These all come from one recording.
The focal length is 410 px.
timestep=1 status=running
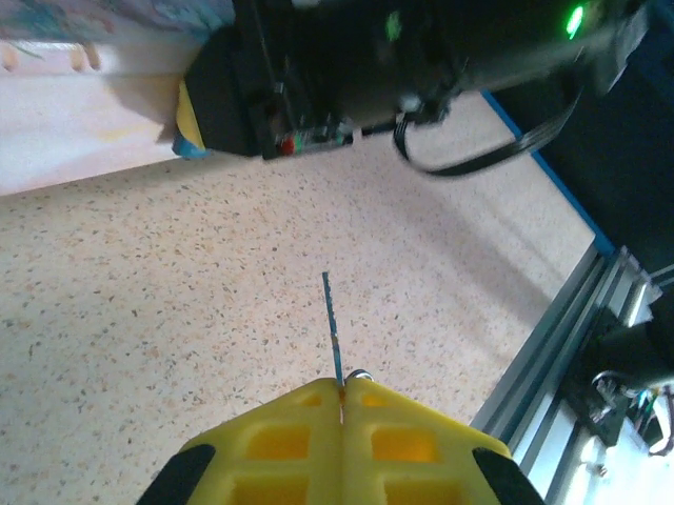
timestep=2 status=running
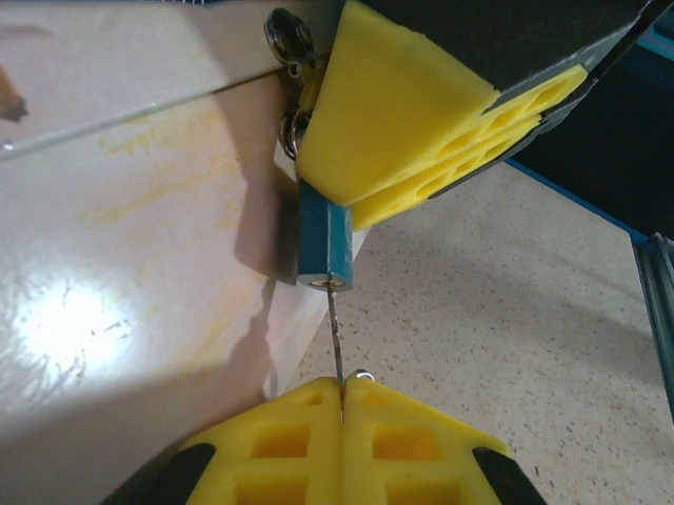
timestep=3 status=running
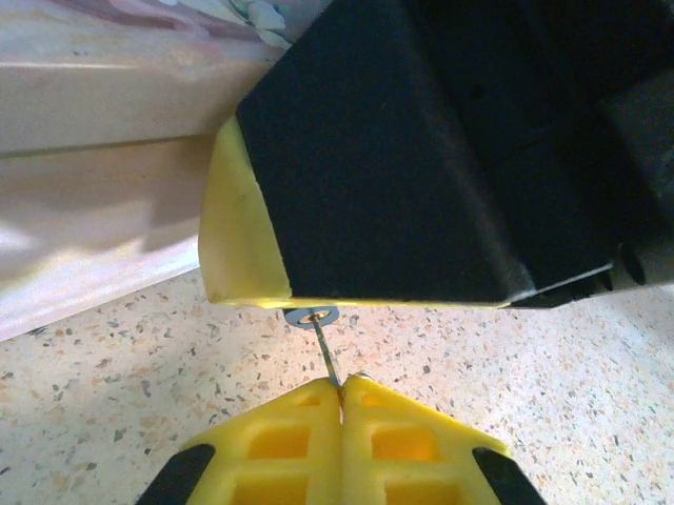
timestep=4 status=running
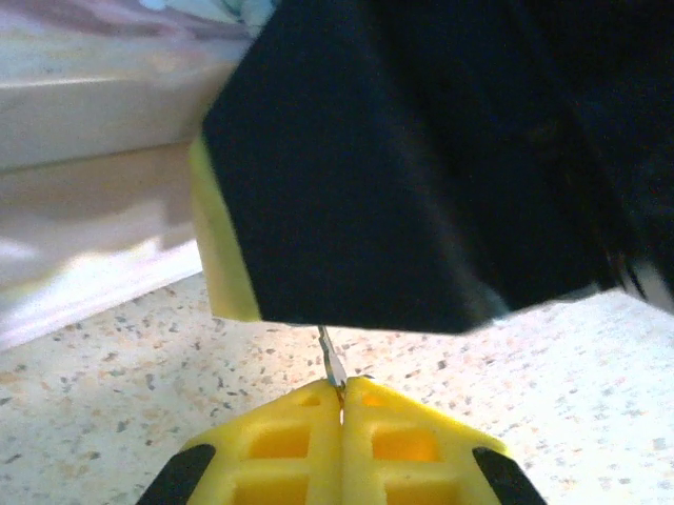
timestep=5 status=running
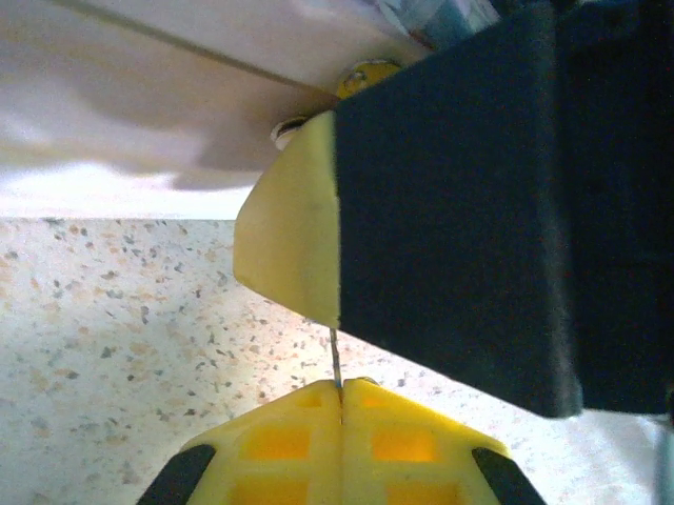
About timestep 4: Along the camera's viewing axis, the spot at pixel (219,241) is 0.075 m out.
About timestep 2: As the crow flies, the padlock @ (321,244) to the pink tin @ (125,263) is 0.038 m.
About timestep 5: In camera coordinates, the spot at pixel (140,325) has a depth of 0.110 m.
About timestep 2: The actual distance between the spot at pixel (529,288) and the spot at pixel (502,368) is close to 0.119 m.
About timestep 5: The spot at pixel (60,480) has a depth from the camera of 0.087 m.
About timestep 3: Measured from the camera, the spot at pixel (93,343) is 0.118 m away.
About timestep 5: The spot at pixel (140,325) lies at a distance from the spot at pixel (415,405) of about 0.076 m.
